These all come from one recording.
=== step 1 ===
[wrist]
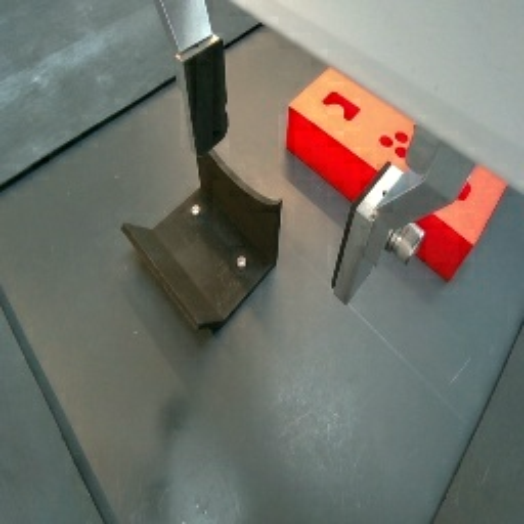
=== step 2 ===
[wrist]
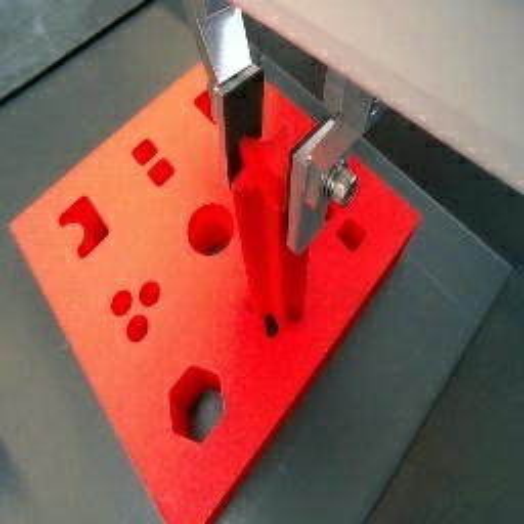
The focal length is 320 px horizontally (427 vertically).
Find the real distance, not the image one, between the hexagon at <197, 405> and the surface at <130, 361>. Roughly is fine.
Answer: Roughly 6 cm.
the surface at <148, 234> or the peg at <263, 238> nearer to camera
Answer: That would be the peg at <263, 238>.
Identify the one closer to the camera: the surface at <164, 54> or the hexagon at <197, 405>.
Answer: It's the hexagon at <197, 405>.
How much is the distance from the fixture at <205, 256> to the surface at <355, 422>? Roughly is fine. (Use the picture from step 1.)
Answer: ~19 cm
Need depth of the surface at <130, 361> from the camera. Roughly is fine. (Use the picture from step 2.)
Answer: It's about 21 cm away.
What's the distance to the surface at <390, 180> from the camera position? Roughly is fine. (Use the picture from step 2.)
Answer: About 31 cm.
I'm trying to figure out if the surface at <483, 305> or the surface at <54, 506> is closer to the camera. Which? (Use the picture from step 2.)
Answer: The closer one is the surface at <54, 506>.
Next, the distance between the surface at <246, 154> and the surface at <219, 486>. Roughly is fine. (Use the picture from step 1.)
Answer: Estimated: 29 cm.
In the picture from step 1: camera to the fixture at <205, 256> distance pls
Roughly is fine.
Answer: About 34 cm from the camera.
